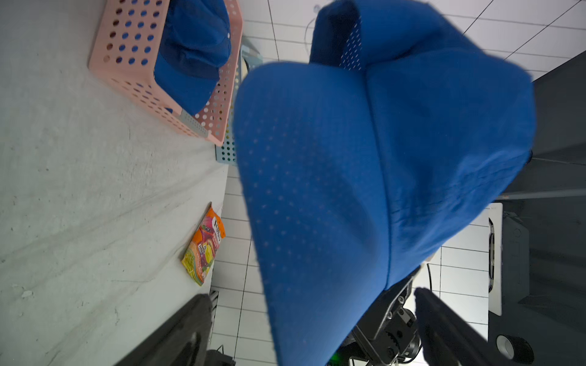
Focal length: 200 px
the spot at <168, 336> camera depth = 3in
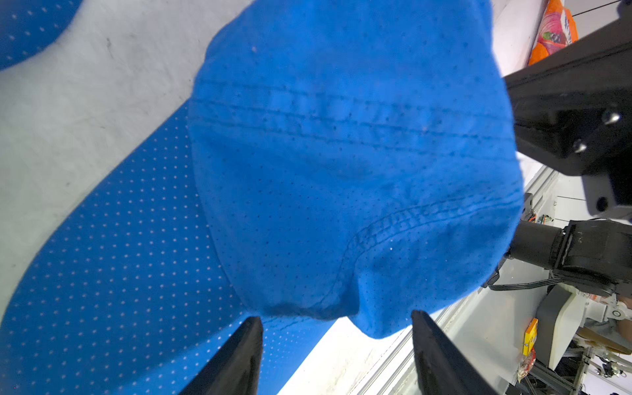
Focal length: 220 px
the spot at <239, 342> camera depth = 3in
